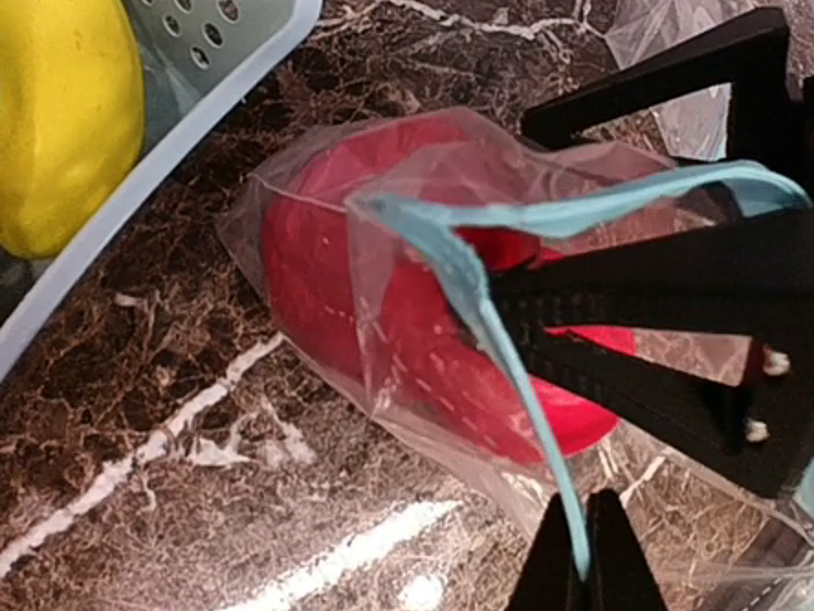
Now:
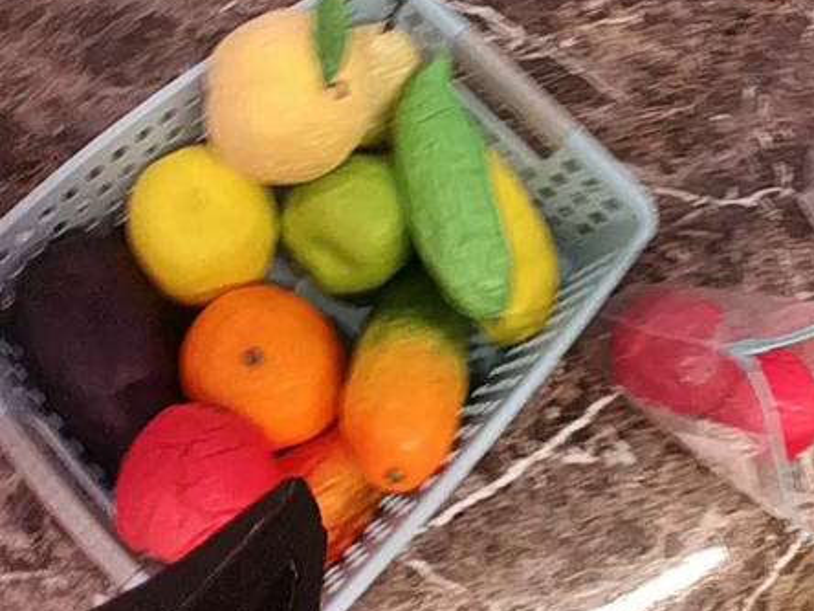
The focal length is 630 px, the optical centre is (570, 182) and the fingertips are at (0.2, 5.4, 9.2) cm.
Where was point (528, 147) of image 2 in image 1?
out of view
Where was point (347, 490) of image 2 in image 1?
out of view
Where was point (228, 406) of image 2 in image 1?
out of view
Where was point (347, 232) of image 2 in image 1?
out of view
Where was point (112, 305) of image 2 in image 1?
out of view
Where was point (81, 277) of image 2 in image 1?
out of view
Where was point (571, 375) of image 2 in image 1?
[196, 304]
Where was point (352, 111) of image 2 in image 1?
out of view
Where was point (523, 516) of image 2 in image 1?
[128, 562]
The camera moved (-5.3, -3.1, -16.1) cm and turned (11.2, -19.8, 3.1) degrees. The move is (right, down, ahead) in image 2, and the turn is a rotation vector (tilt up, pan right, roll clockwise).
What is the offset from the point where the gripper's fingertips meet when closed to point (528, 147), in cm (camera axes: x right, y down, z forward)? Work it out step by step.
Match in image 1: out of view, so can't triangulate
Estimated depth ≈ 34.5 cm
Right of the camera = (x − centre x) × depth / focal length = (528 − 570) × 34.5 / 630 = -2.3 cm
Down from the camera = (y − centre y) × depth / focal length = (147 − 182) × 34.5 / 630 = -1.9 cm
Offset = (right, down, depth) − fingertips = (-2.3, -1.9, 34.5) − (0.2, 5.4, 9.2) = (-2.5, -7.3, 25.3) cm
Between the fingers? no
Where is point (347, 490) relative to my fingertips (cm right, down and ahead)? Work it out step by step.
Match in image 1: out of view, so can't triangulate
Estimated depth ≈ 23.2 cm
Right of the camera ≈ -9.4 cm
Down from the camera ≈ 13.0 cm
Offset = (right, down, depth) − fingertips = (-9.4, 13.0, 23.2) − (0.2, 5.4, 9.2) = (-9.6, 7.6, 14.0) cm
Between the fingers? no
